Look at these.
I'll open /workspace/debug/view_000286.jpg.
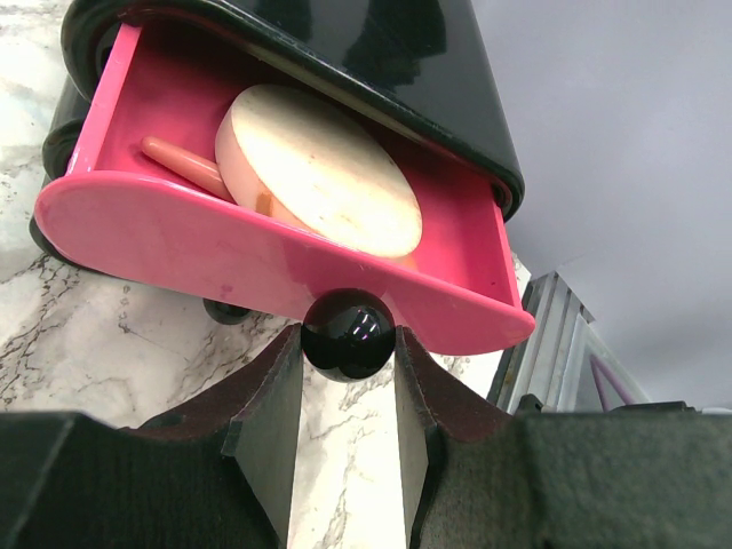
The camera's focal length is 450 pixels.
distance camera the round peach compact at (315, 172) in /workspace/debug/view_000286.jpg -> 16.3 cm
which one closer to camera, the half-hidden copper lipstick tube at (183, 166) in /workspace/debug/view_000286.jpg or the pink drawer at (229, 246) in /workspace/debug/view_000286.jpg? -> The pink drawer
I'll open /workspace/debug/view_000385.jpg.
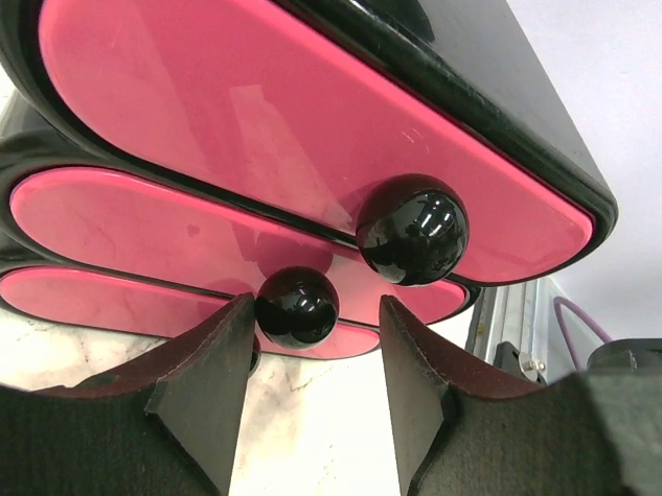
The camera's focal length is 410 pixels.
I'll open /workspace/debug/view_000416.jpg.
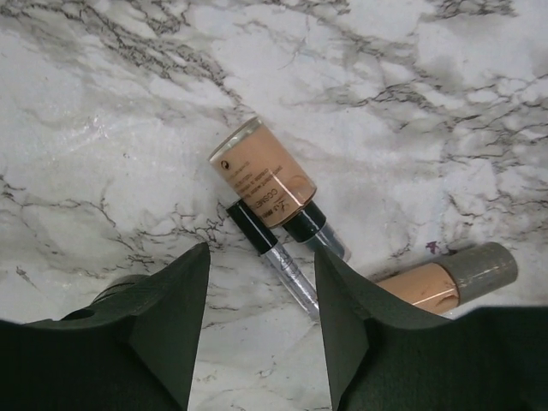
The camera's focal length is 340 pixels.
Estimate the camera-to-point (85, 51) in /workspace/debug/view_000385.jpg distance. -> 7.5 cm
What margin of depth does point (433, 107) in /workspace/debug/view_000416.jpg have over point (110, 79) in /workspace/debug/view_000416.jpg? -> 3.8 cm
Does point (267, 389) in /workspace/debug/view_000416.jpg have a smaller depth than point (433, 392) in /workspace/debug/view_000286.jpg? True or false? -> False
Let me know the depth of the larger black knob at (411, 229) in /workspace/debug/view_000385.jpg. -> 10.2 cm
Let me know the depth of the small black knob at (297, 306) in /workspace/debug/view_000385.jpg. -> 14.1 cm
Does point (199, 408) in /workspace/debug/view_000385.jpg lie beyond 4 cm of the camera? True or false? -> True
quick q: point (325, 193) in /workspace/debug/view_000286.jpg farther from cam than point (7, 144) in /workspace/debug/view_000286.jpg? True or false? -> False
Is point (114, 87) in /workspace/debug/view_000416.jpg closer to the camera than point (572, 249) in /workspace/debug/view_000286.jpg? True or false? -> True
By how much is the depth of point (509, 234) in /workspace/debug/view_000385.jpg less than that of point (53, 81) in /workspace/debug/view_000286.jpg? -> 14.0 cm
